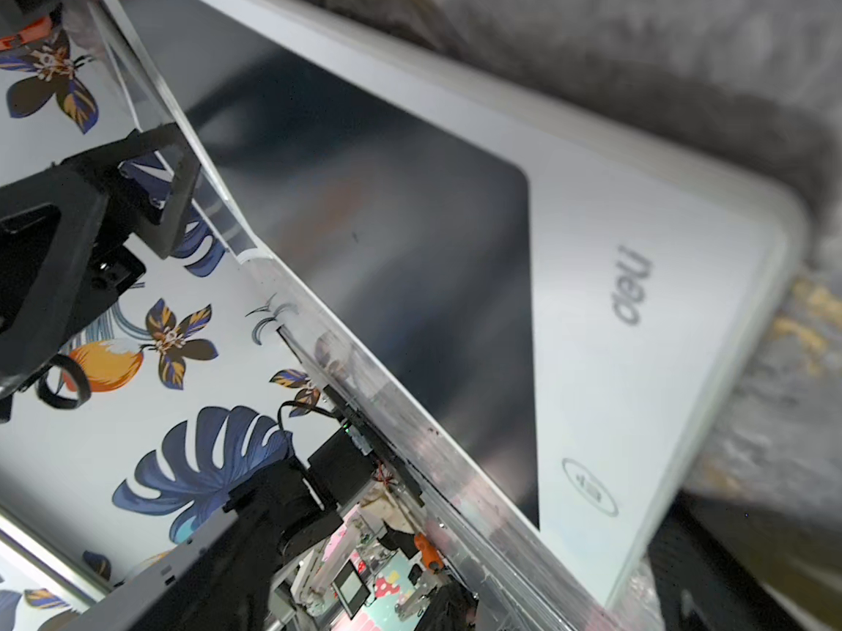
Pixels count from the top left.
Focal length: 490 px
To bring the jaws onto the tablet near (558, 269) vertically in the wrist view, the gripper should travel 5.6 cm up.
